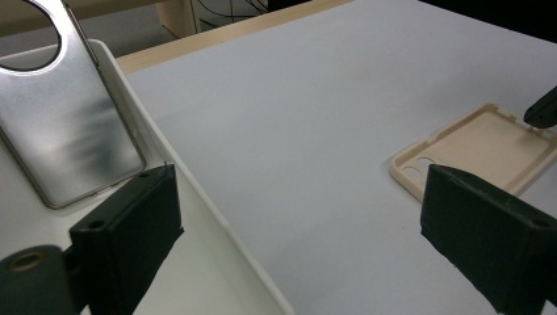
### I need to know: is the point at (267, 116) nearer the camera than the point at (304, 164) is?
Options: No | Yes
No

### Depth comparison between the point at (262, 246) and the point at (311, 63): which is farther?
Options: the point at (262, 246) | the point at (311, 63)
the point at (311, 63)

### What's the distance to the point at (335, 15) from the camera position?
Options: 30.6cm | 18.3cm | 51.1cm
51.1cm

### The point at (505, 32) is how far from the camera?
Options: 98.5cm | 46.0cm | 67.3cm
46.0cm

### Report the point-to-point distance between the point at (267, 116) and the point at (311, 63).
Options: 13.1cm | 28.6cm
13.1cm

### At what distance from the camera does the point at (545, 166) appear?
Options: 5.0cm | 26.1cm | 15.0cm | 8.7cm
26.1cm

